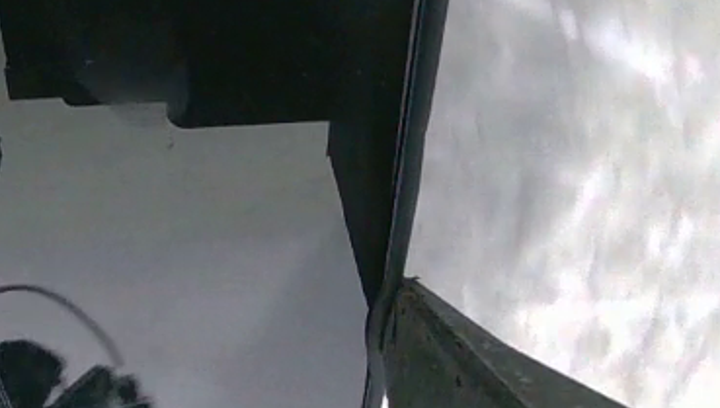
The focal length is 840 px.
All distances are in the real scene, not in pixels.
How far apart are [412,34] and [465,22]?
2.2cm

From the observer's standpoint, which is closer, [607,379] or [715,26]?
[715,26]

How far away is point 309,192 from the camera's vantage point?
13.2cm

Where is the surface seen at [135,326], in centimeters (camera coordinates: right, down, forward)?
(-4.0, 2.2, 14.6)

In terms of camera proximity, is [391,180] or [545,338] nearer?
[391,180]

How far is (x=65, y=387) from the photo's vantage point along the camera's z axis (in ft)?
0.503

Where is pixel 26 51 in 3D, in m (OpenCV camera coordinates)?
(-0.045, -0.020, 0.107)

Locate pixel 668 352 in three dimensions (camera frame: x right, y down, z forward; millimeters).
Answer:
(69, 34, 207)

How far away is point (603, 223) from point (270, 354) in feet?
0.228

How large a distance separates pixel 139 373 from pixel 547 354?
9.3 cm

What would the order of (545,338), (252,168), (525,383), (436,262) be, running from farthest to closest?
1. (545,338)
2. (436,262)
3. (252,168)
4. (525,383)

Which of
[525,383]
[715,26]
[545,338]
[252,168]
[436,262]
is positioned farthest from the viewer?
[545,338]

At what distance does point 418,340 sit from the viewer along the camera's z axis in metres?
0.129

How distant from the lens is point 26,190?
12.1 centimetres

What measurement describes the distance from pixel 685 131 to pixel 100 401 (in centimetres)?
11.9

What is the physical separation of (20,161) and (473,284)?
96mm

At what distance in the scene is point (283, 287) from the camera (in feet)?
0.477

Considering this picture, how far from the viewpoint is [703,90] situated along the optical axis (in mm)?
156

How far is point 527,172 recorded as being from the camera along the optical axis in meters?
0.160

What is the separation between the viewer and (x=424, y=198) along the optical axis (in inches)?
6.25

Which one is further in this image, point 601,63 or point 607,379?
point 607,379

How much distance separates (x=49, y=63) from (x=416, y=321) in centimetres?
6.5

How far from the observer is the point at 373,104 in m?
0.123
